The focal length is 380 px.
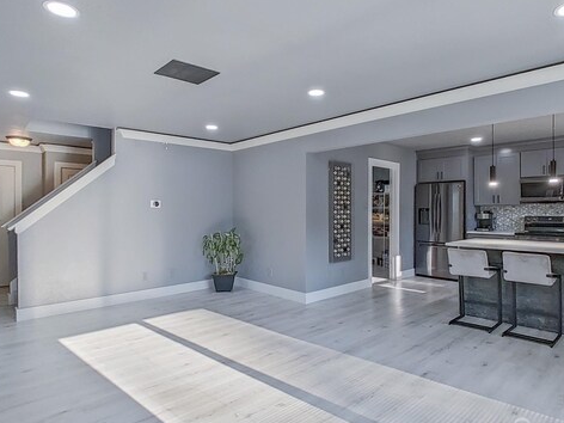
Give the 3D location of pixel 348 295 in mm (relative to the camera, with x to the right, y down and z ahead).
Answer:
(1036, 1302, 5848)

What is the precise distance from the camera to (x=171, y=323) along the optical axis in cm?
464

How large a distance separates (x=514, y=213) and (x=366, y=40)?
578 centimetres

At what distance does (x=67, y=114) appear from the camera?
4.78 meters

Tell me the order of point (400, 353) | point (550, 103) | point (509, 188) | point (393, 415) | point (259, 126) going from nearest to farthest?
point (393, 415), point (550, 103), point (400, 353), point (259, 126), point (509, 188)

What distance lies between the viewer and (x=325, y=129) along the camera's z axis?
196 inches

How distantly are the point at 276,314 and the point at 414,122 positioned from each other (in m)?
2.87

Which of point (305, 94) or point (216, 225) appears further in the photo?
point (216, 225)

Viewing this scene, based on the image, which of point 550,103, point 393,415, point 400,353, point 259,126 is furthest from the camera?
point 259,126

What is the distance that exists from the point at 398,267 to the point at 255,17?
5819mm

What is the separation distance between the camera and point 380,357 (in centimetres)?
343

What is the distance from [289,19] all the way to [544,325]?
4.09 metres

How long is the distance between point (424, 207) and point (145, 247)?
201 inches

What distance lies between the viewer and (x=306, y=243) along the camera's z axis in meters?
5.43

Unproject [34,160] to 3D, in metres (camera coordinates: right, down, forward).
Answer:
(-4.47, -0.92, 7.22)

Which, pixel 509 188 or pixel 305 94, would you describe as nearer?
pixel 305 94

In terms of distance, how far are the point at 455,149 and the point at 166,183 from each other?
5.21 metres

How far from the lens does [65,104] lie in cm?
435

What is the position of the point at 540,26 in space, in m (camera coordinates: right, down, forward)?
(1.65, -1.18, 2.32)

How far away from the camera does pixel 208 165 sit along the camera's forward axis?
6508 millimetres

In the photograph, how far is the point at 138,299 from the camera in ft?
19.1

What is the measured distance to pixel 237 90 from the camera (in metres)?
3.72

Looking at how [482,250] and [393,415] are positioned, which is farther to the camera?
[482,250]
